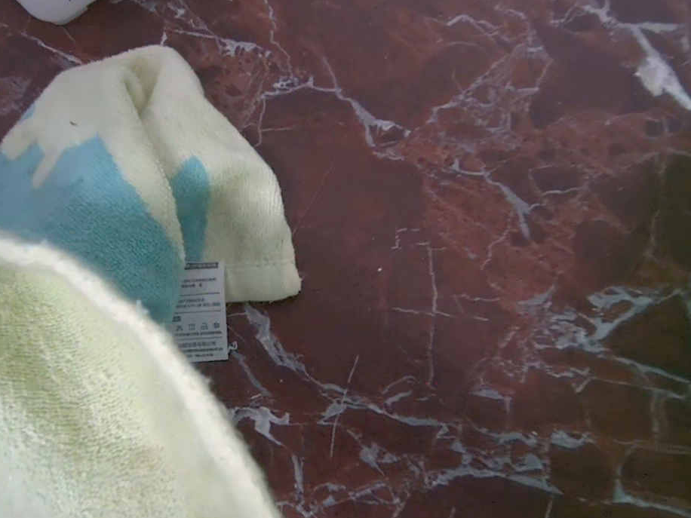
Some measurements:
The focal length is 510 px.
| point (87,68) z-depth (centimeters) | 23 |
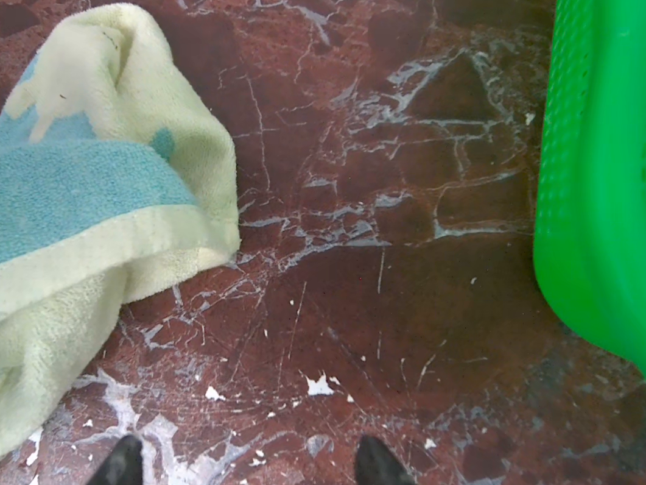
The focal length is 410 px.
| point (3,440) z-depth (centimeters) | 15 |
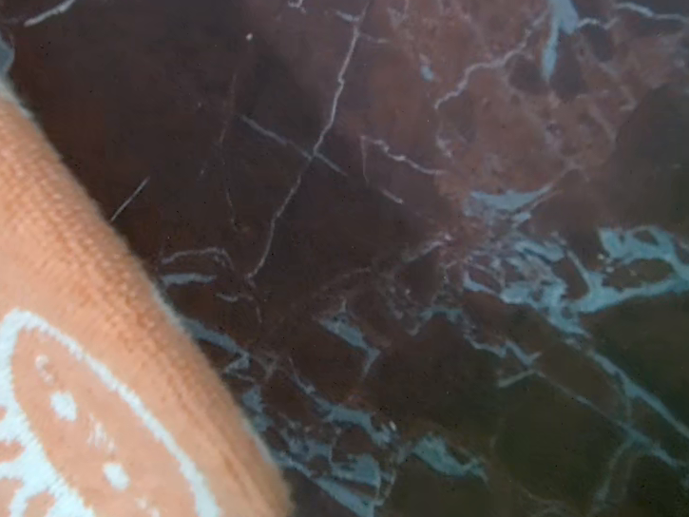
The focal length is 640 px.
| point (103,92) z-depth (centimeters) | 15 |
